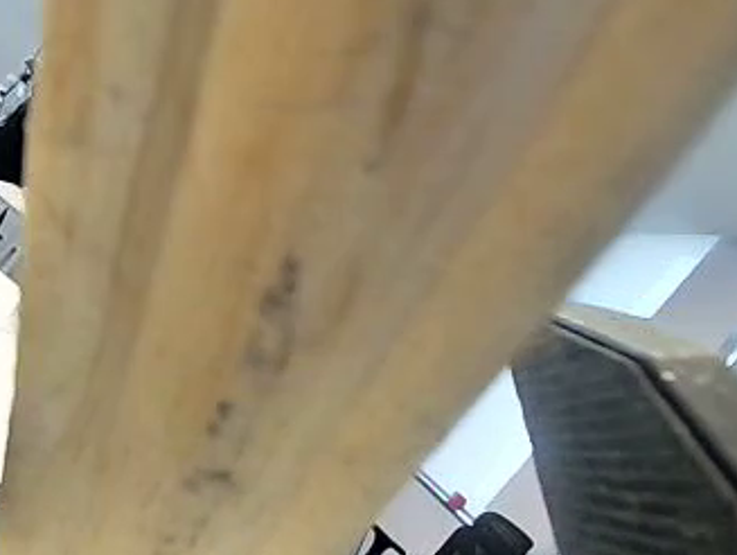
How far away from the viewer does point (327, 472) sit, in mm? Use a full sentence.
The depth of point (327, 472) is 78mm.
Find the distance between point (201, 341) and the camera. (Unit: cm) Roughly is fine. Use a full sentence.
Point (201, 341) is at a depth of 7cm.
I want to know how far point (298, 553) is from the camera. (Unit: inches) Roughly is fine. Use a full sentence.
From where the picture was taken, point (298, 553) is about 3in away.
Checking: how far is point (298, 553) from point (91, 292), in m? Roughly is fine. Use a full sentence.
Point (91, 292) lies at a distance from point (298, 553) of about 0.04m.
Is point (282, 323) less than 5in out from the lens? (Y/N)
Y
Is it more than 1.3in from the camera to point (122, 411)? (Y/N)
Y
